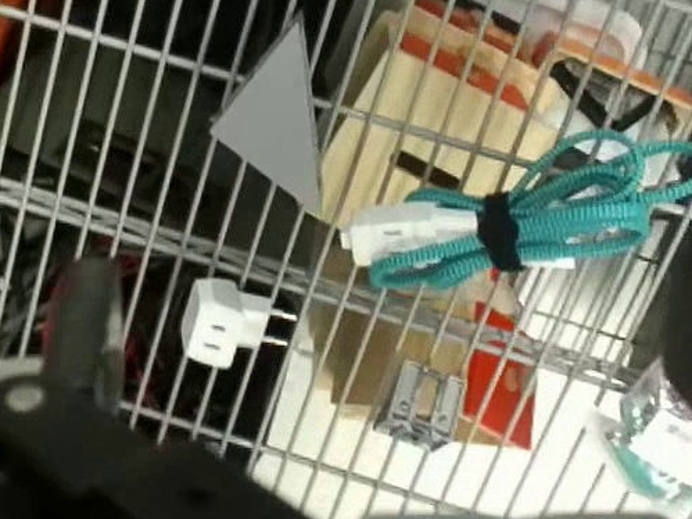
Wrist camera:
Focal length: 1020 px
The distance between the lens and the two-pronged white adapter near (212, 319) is fifty-nine centimetres.
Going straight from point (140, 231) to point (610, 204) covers twenty-eight centimetres.
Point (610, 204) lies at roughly fifty-four centimetres from the camera.
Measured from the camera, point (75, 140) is seventy-four centimetres away.
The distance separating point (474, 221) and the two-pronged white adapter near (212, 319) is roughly sixteen centimetres.
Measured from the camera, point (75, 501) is ten centimetres away.
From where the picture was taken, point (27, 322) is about seventy-three centimetres away.
